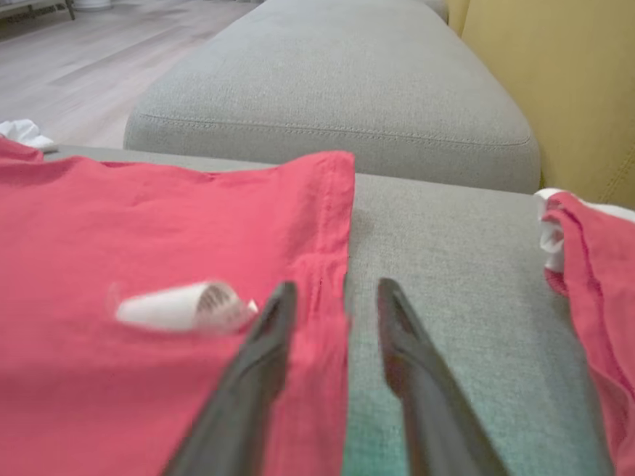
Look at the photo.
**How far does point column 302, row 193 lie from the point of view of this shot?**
Its depth is about 199 millimeters.

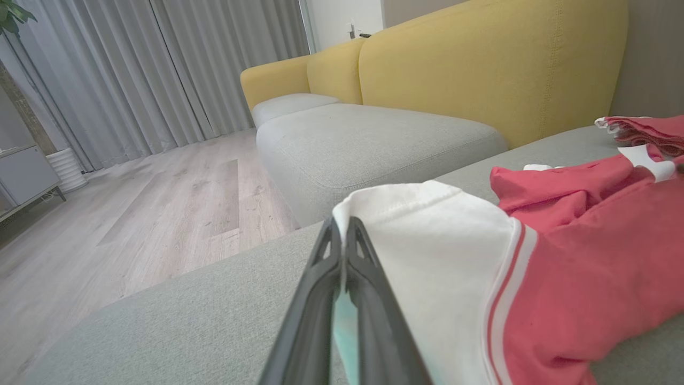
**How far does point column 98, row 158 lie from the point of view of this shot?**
Its depth is about 2967 millimeters.

